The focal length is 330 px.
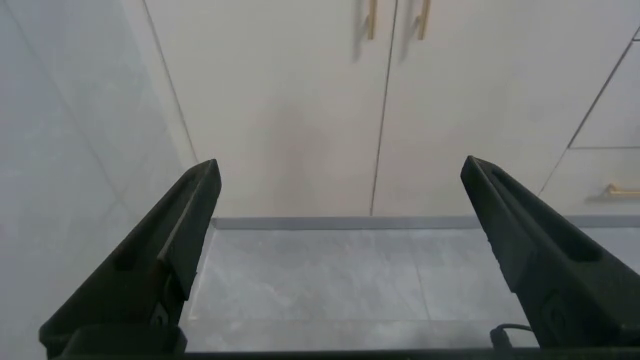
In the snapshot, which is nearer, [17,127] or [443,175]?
[17,127]

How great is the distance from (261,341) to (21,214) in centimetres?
51.6

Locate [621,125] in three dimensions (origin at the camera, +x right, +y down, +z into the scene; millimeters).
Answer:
(604, -118, 634)

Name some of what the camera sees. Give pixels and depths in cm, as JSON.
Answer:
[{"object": "double doors", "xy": [299, 110], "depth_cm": 60.9}, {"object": "floor", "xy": [330, 280], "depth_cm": 79.3}]

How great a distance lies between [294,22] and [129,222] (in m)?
0.41

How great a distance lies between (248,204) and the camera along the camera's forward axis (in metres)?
0.78

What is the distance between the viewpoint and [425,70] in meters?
0.56

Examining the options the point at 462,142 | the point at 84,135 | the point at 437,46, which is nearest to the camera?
the point at 84,135

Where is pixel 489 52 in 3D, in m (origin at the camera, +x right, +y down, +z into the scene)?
(0.286, -0.221, 0.535)

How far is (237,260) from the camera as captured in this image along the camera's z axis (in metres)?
0.84

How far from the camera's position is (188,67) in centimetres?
55.4

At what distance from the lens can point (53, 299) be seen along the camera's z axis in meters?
0.39

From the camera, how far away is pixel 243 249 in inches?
33.78

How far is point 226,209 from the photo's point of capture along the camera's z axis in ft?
2.59

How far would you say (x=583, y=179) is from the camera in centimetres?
73.3

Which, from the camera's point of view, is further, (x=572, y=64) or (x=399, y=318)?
(x=399, y=318)

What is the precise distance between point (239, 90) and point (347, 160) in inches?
10.12

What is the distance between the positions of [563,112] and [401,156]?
31.3cm
